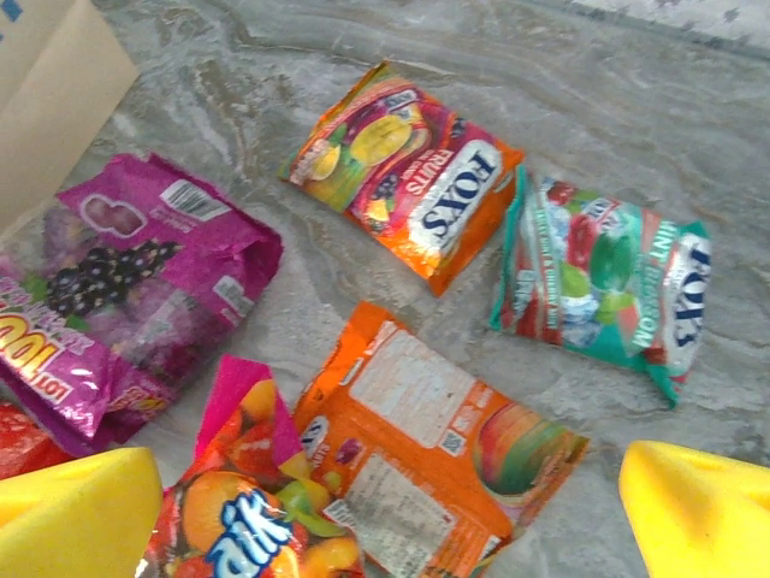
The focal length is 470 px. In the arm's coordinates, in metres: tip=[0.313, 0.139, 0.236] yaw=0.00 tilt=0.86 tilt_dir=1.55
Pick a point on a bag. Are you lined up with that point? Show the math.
Bag: pixel (48, 84)
Where the gripper would land if lowered straight down: (387, 488)
Gap right in the picture ≈ -0.233 m
Gap up in the picture ≈ 0.264 m
Picture right, in the arm's axes = (cos(yaw), sin(yaw)) = (cos(0.00), sin(0.00)) = (1.000, 0.000)
Picture up, in the arm's axes = (-sin(yaw), cos(yaw)) = (0.000, 1.000)
Move = gap right × picture right + gap up × picture up = -0.233 × (1.000, 0.000) + 0.264 × (0.000, 1.000) = (-0.233, 0.264) m
Goal = tip + move = (0.313, 0.139) + (-0.233, 0.264) = (0.080, 0.403) m
Distance to move = √((-0.233)² + 0.264²) = 0.352 m
Lined up (within 0.02 m)? 0.352 ≥ 0.02, so no
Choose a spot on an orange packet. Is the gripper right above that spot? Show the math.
Orange packet: pixel (409, 175)
Where the gripper would land if lowered straight down: (387, 488)
Gap right in the picture ≈ 0.020 m
Gap up in the picture ≈ 0.206 m
Picture right, in the arm's axes = (cos(yaw), sin(yaw)) = (cos(0.00), sin(0.00)) = (1.000, 0.000)
Picture up, in the arm's axes = (-sin(yaw), cos(yaw)) = (0.000, 1.000)
Move = gap right × picture right + gap up × picture up = 0.020 × (1.000, 0.000) + 0.206 × (0.000, 1.000) = (0.020, 0.206) m
Goal = tip + move = (0.313, 0.139) + (0.020, 0.206) = (0.333, 0.345) m
Distance to move = √(0.020² + 0.206²) = 0.207 m
Lined up (within 0.02 m)? 0.207 ≥ 0.02, so no
